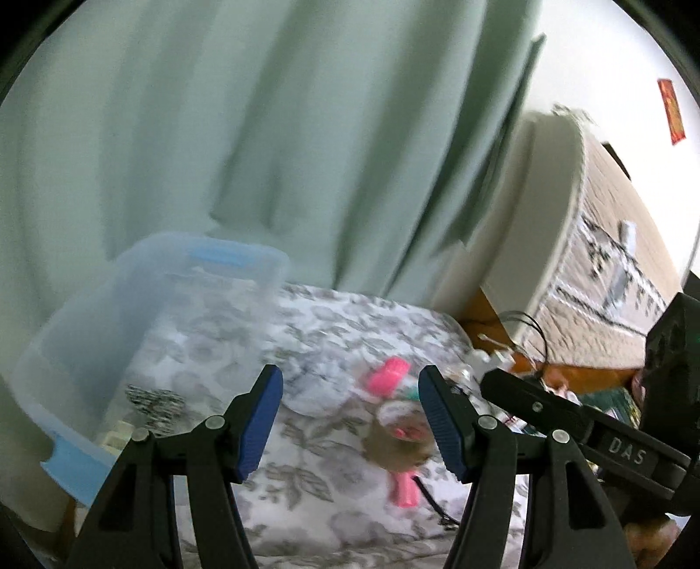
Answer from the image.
Of the point at column 439, row 170 and the point at column 164, row 416, the one sitting further away is the point at column 439, row 170.
The distance from the point at column 169, row 327 to the point at column 509, row 223 is 68.3 centimeters.
Checking the point at column 509, row 223 against the point at column 169, row 327, the farther from the camera turns out to be the point at column 509, row 223.
From the camera's viewpoint, the farther of the point at column 369, row 228 and the point at column 344, row 298 is the point at column 344, row 298.
The estimated distance from the point at column 344, row 298 to the point at column 164, row 416 is 41.6 centimeters.
The camera's distance to the point at column 411, row 344 comes out to 50.7 centimeters.
A straight line from the point at column 439, row 170 to the point at column 411, row 344 would be 32.9 centimeters long.
